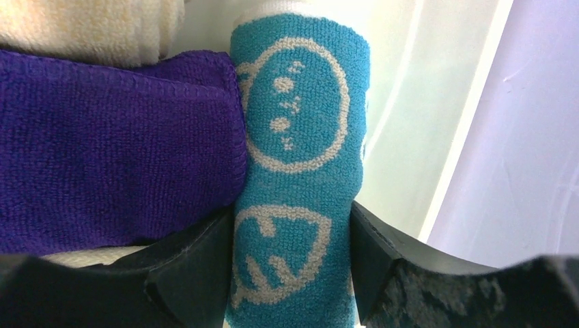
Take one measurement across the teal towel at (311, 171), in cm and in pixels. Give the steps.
Actual size ≈ 4.5 cm
Edge pixels: (248, 170), (362, 172)
Size in pixels = √((362 - 248)² + (172 - 170)²) = 114 px
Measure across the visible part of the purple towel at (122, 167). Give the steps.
Actual size ≈ 5.8 cm
Edge pixels: (122, 70), (122, 244)
Size in pixels = 244 - 70 = 174 px
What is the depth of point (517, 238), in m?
0.138
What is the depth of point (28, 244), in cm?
8.7
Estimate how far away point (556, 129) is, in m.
0.123
